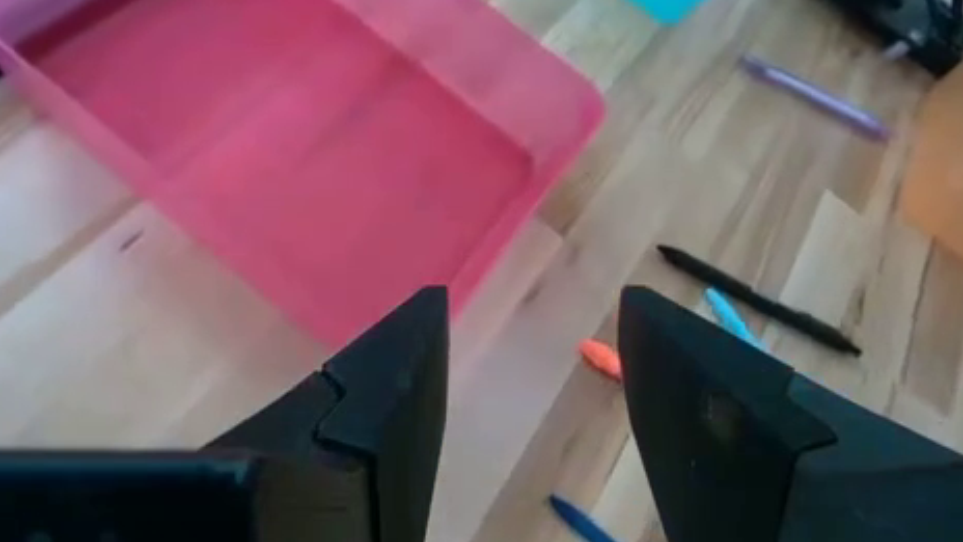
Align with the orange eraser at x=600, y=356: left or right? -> right
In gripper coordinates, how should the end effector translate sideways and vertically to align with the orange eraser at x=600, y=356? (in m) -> 0.052 m to the right, then 0.145 m down
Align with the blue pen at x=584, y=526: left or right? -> right
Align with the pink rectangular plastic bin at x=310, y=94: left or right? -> left
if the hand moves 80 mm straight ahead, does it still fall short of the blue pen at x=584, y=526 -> yes
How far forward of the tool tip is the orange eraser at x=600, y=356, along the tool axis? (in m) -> 0.216 m
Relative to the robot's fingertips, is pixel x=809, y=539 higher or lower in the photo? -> lower
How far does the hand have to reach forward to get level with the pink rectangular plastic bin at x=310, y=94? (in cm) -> 28.4 cm
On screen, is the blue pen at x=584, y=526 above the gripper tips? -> no
